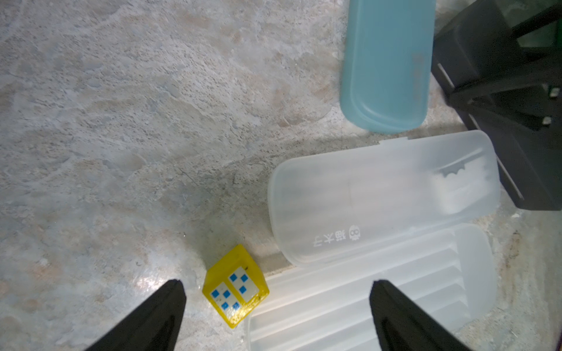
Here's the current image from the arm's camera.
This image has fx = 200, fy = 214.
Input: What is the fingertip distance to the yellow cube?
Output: 33 millimeters
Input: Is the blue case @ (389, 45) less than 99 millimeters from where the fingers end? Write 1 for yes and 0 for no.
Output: 0
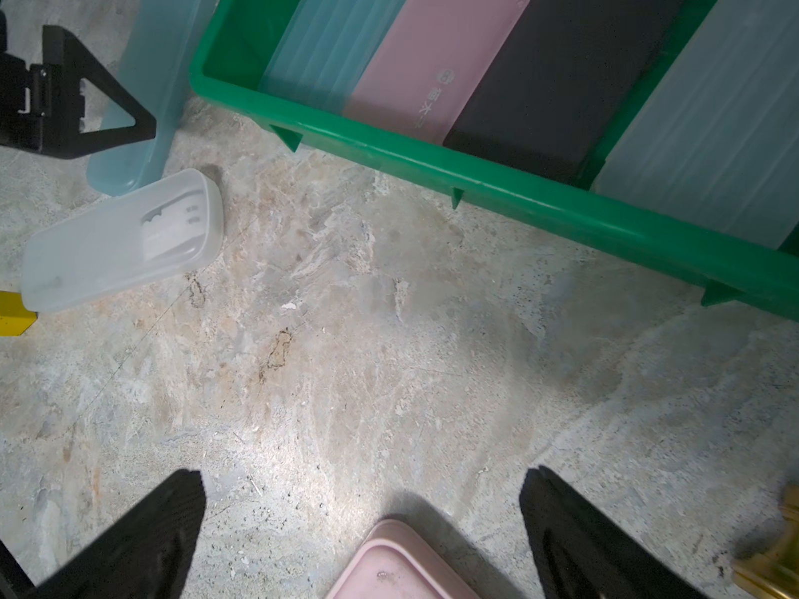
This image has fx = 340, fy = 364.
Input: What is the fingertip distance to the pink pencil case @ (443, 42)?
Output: 246 millimeters
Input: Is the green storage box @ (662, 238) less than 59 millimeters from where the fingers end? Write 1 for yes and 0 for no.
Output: 0
